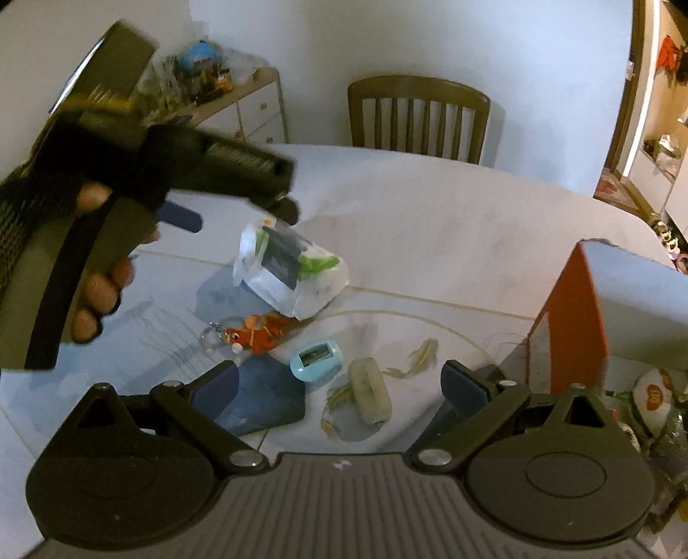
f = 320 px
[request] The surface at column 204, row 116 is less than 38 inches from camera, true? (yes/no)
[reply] Yes.
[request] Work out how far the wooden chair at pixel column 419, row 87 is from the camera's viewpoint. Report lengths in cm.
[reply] 83.9 centimetres.
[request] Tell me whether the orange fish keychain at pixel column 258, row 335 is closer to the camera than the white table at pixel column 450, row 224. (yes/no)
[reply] Yes.
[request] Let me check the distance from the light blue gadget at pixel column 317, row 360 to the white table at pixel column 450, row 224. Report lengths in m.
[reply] 0.227 metres.
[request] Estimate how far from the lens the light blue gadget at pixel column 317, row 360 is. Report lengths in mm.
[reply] 227 millimetres.
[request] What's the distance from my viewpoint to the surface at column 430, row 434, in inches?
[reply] 7.9 inches.
